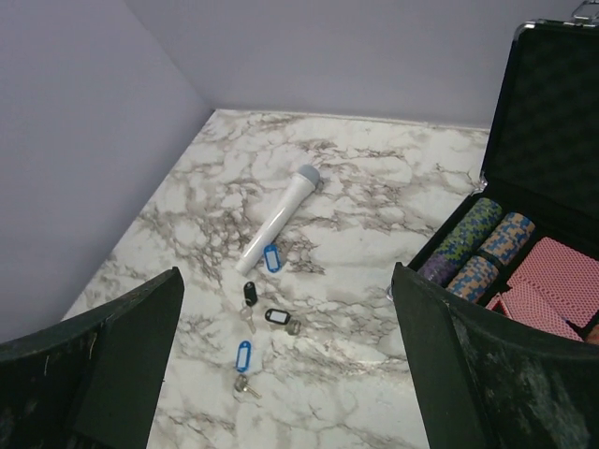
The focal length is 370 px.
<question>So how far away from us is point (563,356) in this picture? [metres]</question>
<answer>0.06 metres.</answer>
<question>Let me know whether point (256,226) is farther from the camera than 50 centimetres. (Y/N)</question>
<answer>Y.</answer>
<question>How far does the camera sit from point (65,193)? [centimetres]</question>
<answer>80 centimetres.</answer>
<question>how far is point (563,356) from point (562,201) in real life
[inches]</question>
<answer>19 inches.</answer>
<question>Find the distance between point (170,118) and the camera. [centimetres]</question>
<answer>96 centimetres.</answer>
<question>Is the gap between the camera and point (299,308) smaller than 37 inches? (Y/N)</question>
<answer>Y.</answer>
